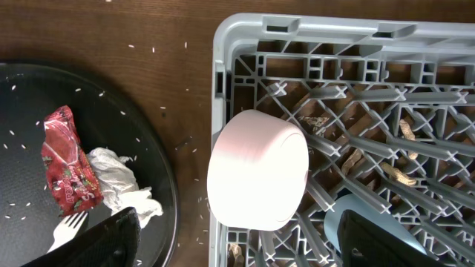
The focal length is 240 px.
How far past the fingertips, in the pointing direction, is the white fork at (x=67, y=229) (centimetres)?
16.1 centimetres.
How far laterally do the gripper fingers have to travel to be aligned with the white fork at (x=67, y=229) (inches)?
8.8 inches to the left.
